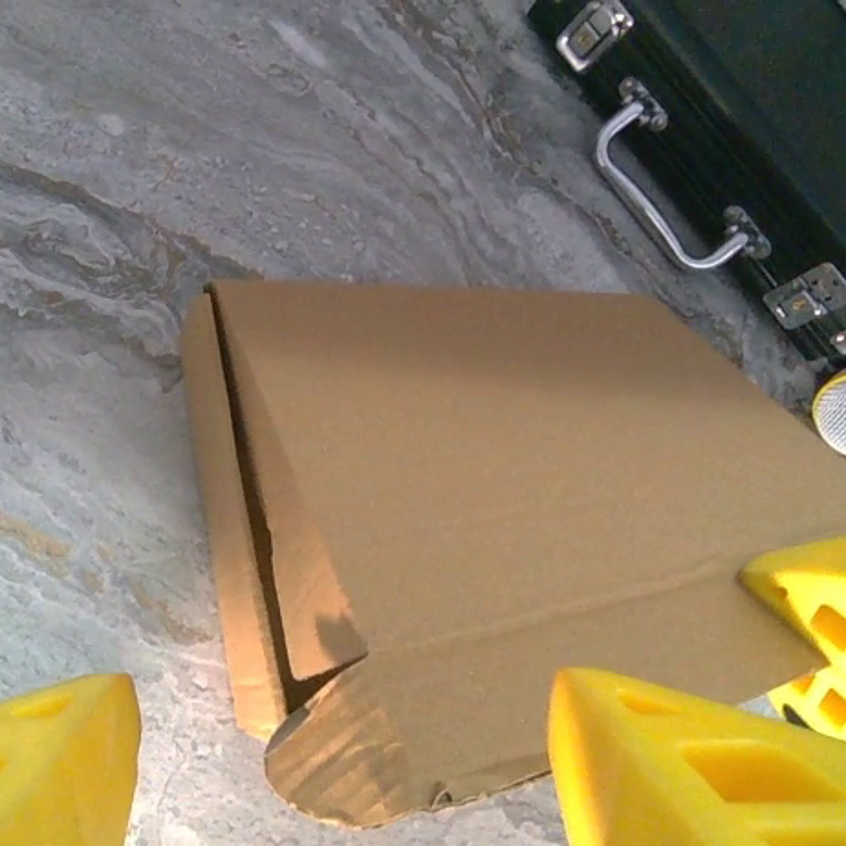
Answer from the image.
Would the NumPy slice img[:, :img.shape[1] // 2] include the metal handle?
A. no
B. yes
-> A
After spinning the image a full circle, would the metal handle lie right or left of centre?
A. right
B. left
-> A
